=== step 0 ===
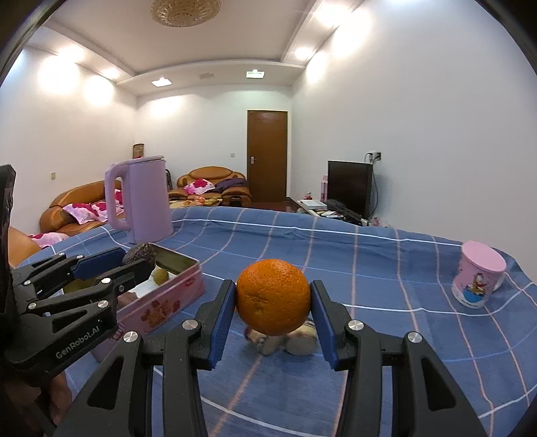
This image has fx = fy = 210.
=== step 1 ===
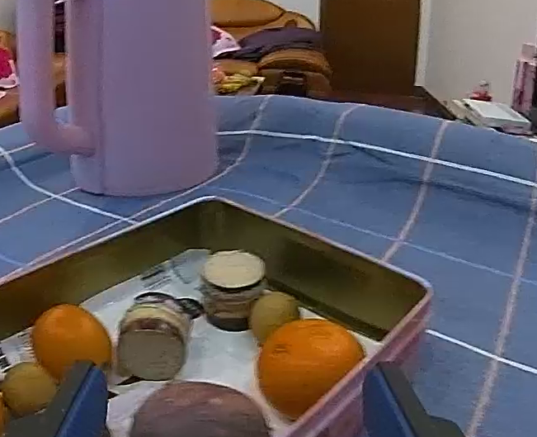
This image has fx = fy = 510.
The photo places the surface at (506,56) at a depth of 8 ft.
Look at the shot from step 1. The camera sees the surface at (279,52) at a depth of 11 ft.
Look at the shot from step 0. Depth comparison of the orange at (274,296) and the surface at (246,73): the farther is the surface at (246,73).
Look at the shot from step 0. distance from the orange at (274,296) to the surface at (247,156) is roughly 15 ft
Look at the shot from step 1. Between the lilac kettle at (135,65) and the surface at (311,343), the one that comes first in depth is the surface at (311,343).
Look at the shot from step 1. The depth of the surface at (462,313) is 1 ft.
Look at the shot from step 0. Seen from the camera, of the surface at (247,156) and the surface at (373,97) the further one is the surface at (247,156).
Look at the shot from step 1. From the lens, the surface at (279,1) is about 13 ft away.
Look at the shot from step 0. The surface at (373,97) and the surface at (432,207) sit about 4 ft from each other.
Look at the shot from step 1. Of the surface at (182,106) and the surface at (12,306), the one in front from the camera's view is the surface at (12,306).
